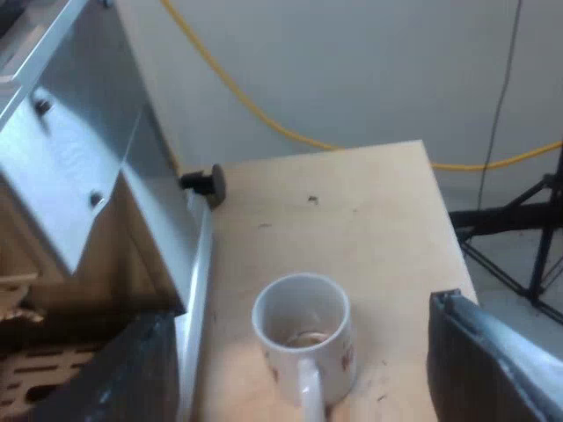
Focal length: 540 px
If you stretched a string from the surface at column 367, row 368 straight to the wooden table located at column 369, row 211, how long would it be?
approximately 8.8 in
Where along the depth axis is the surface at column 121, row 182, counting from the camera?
approximately 16.8 in
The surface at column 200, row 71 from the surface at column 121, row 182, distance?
approximately 32.6 in
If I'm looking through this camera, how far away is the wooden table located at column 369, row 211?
approximately 26.2 in
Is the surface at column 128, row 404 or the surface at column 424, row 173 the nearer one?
the surface at column 128, row 404
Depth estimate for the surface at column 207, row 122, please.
approximately 50.7 in
